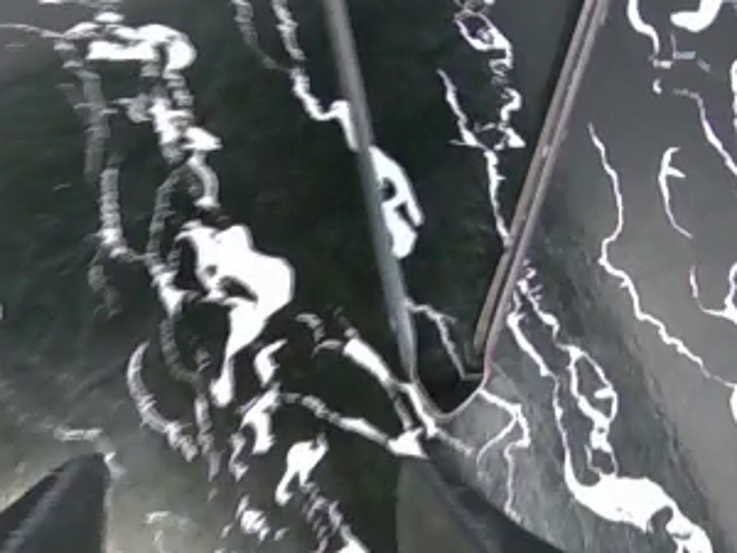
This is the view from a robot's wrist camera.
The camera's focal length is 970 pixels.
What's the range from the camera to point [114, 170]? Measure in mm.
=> Around 307 millimeters
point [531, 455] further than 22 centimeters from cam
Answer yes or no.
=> Yes
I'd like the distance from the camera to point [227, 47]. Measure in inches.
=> Around 12 inches
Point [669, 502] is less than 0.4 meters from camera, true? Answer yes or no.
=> Yes
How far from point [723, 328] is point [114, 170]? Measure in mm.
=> Around 198 millimeters
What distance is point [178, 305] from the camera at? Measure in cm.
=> Around 31 centimeters
